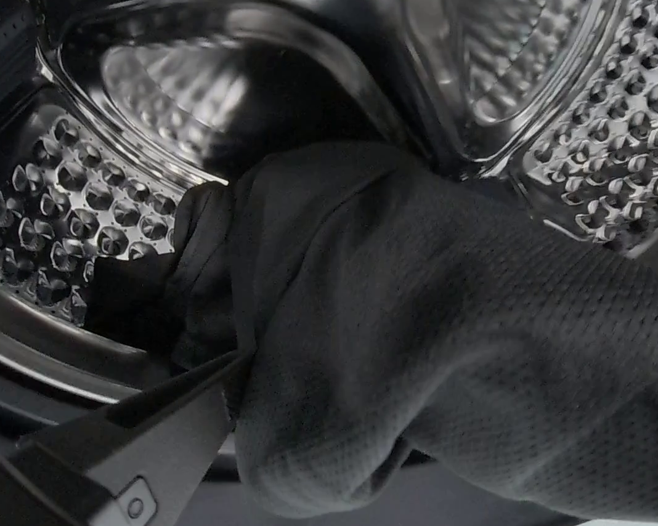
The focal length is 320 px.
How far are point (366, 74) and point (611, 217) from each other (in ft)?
0.847

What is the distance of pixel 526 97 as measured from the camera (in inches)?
8.76

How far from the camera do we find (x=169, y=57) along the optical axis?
0.197 meters

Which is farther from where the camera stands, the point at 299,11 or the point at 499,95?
the point at 499,95

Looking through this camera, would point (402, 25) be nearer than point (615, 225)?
Yes

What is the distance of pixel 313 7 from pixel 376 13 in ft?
0.133

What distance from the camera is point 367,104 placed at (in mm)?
211

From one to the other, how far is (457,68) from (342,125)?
0.099 metres

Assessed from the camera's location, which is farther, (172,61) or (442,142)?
(442,142)

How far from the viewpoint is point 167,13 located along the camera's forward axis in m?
0.169

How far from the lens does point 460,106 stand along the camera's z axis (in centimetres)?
22.6

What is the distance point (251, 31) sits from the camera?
0.574ft

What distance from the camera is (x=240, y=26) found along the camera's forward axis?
0.570 ft

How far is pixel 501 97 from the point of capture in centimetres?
22.6

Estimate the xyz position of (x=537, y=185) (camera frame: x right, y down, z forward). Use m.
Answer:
(0.207, -0.072, 0.268)

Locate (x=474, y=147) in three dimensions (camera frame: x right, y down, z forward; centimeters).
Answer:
(13.3, -10.5, 26.1)

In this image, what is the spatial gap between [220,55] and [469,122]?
0.209 m
